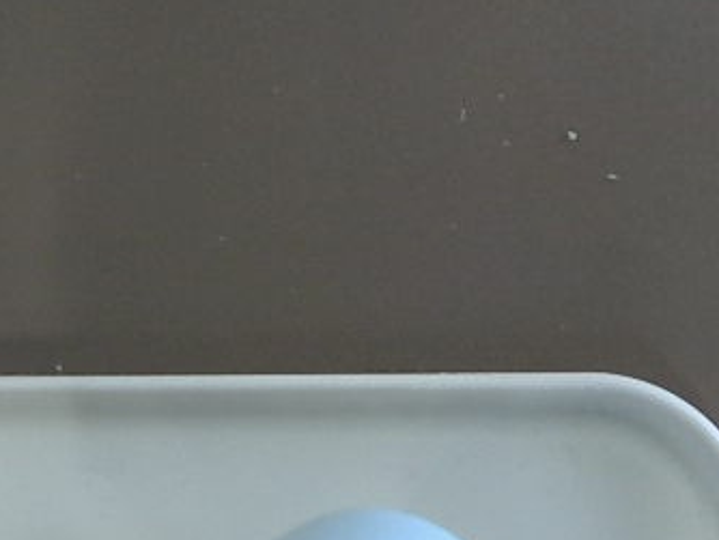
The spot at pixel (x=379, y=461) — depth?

That's 22.7 centimeters.

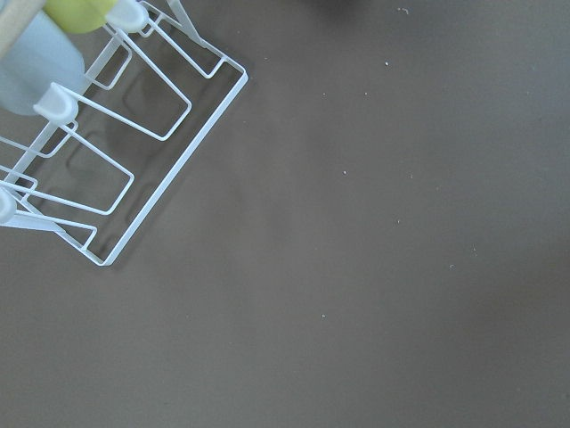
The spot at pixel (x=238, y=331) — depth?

That's 37.9 centimeters.

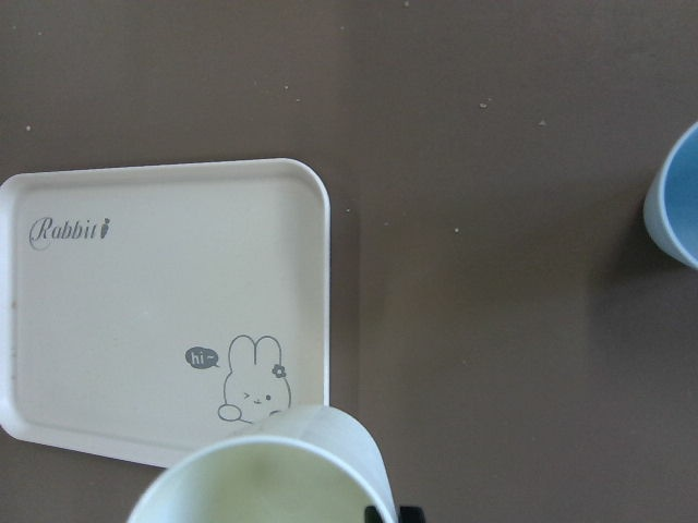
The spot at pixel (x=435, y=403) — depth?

That's 31.5 centimeters.

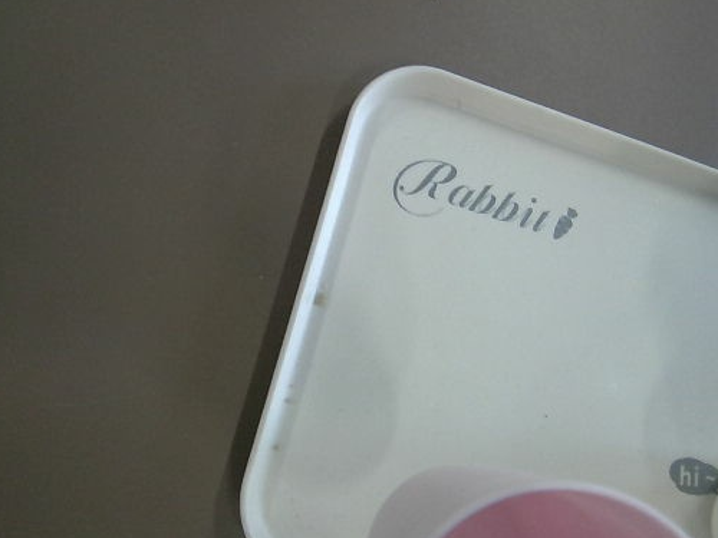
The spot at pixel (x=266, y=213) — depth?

That's 27.9 centimeters.

